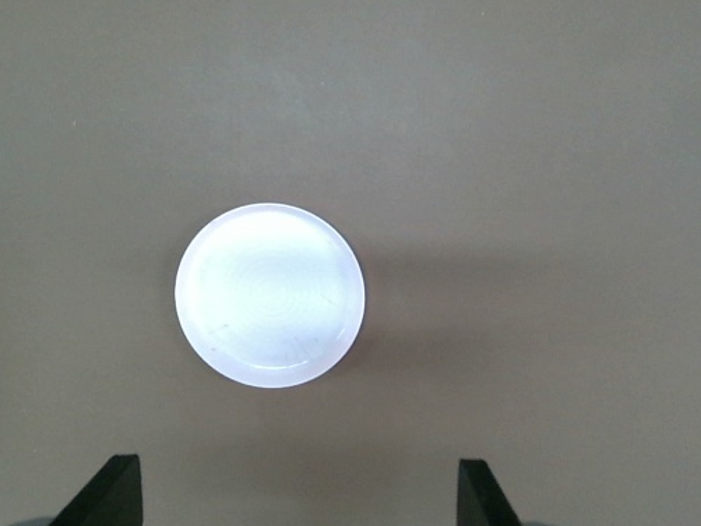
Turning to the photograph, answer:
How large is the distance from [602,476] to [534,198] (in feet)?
1.00

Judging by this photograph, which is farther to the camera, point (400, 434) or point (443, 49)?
point (400, 434)

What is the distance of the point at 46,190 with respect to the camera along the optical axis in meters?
0.52

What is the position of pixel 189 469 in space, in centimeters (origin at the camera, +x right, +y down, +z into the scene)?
(-17.3, 22.2, 57.0)

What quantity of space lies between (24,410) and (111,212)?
9.31 inches

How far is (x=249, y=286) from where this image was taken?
53.3 centimetres

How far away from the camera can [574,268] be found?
535mm

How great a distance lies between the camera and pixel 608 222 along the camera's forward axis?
528mm

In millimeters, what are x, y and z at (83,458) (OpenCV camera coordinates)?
(-288, 210, 567)

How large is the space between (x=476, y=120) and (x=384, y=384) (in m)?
0.28

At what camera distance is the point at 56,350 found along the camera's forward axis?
0.55m

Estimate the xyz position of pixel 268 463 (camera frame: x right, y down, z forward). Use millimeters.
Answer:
(-87, 214, 568)

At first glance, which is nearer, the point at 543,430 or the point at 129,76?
the point at 129,76

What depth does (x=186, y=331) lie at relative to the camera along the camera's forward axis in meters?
0.53

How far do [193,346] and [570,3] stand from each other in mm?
478

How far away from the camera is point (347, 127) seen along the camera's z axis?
512mm

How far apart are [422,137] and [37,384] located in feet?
1.54

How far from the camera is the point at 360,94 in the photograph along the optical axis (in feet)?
1.67

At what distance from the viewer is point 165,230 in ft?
1.73

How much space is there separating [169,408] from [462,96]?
42.8 centimetres

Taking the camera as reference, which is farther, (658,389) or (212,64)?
(658,389)
